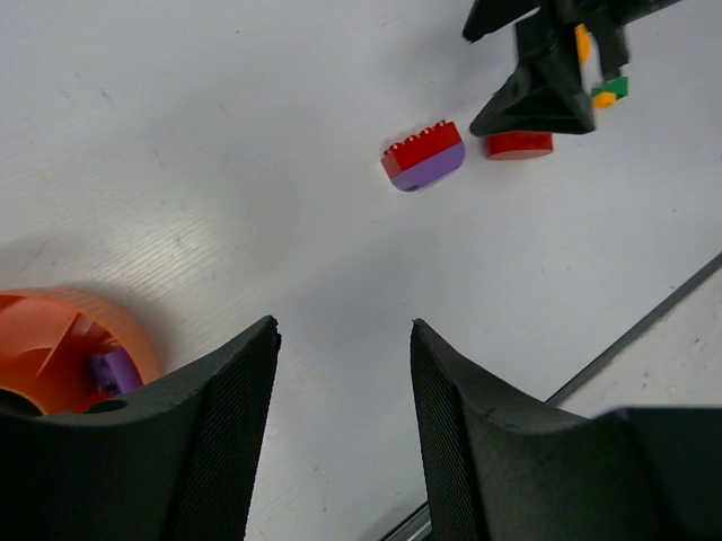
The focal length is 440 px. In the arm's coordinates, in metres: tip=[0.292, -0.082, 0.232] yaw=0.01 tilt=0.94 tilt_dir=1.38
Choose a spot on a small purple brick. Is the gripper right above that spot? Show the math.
Small purple brick: at (442, 163)
Spot straight below the gripper: (284, 303)
Offset right in the picture ≈ 0.127 m
Offset up in the picture ≈ 0.119 m
Picture right, in the arm's axes = (cos(yaw), sin(yaw)) = (cos(0.01), sin(0.01)) = (1.000, 0.010)
Picture up, in the arm's axes = (-sin(yaw), cos(yaw)) = (-0.010, 1.000)
Move = offset right * picture right + offset up * picture up = 0.127 * (1.000, 0.010) + 0.119 * (-0.010, 1.000) = (0.126, 0.120) m
Target = tip + move = (0.292, -0.082) + (0.126, 0.120) = (0.418, 0.038) m
Length of the move = sqrt(0.126^2 + 0.120^2) = 0.174 m
Lined up (within 0.02 m)? 0.174 >= 0.02, so no
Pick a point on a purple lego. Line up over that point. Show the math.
Purple lego: at (114, 369)
Spot straight below the gripper: (284, 303)
Offset right in the picture ≈ -0.106 m
Offset up in the picture ≈ -0.036 m
Picture right, in the arm's axes = (cos(yaw), sin(yaw)) = (cos(0.01), sin(0.01)) = (1.000, 0.010)
Picture up, in the arm's axes = (-sin(yaw), cos(yaw)) = (-0.010, 1.000)
Move = offset right * picture right + offset up * picture up = -0.106 * (1.000, 0.010) + (-0.036) * (-0.010, 1.000) = (-0.106, -0.037) m
Target = tip + move = (0.292, -0.082) + (-0.106, -0.037) = (0.186, -0.119) m
Length of the move = sqrt((-0.106)^2 + (-0.037)^2) = 0.112 m
Lined up before the move (within 0.02 m)? 0.112 >= 0.02, so no
